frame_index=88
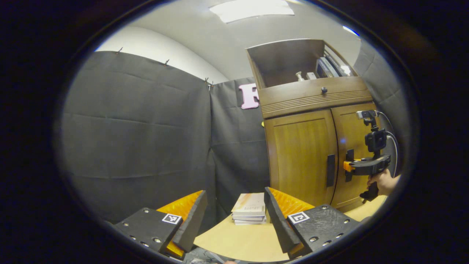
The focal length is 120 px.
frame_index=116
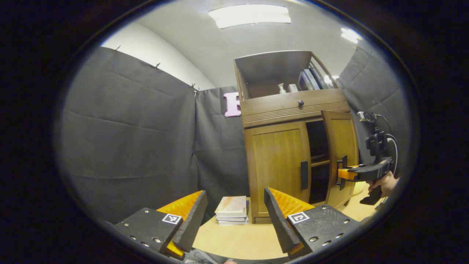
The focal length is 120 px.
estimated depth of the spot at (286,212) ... 71 millimeters
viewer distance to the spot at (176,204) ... 85 millimeters
